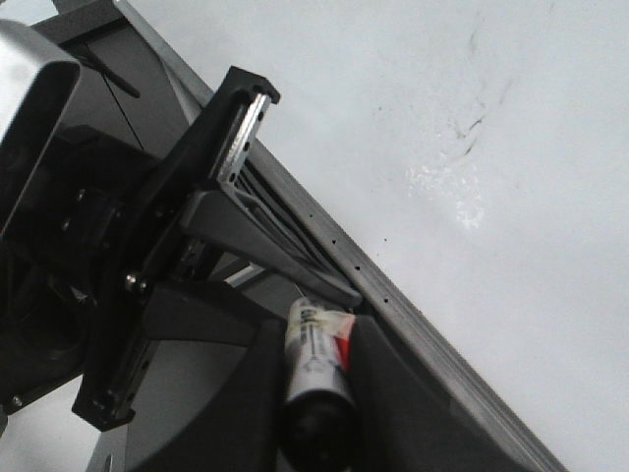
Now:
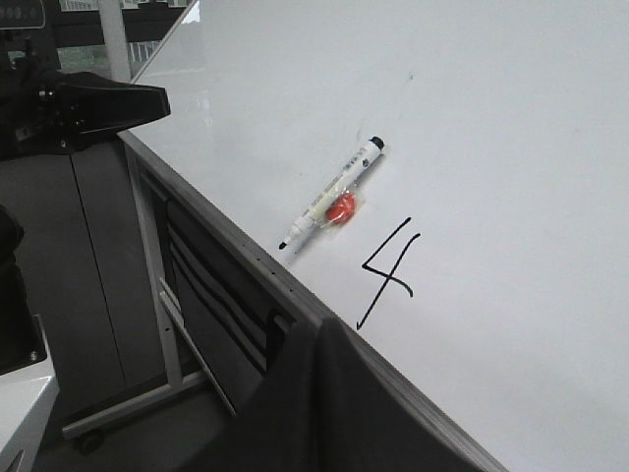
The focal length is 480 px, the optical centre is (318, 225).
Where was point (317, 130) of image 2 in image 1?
[399, 31]
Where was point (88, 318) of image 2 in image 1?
hidden
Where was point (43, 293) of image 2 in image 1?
hidden
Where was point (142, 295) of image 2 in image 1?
hidden
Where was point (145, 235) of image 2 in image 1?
hidden
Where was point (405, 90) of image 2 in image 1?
out of view
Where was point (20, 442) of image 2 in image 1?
[103, 458]
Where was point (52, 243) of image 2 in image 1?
hidden
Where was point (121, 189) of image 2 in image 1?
[157, 85]
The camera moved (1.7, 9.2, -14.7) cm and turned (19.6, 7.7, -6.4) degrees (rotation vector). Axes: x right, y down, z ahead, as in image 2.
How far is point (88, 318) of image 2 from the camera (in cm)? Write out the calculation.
Match in image 1: hidden, so can't triangulate
Depth ≈ 117.5 cm
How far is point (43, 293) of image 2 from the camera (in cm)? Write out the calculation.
Match in image 1: hidden, so can't triangulate
Depth ≈ 109.2 cm
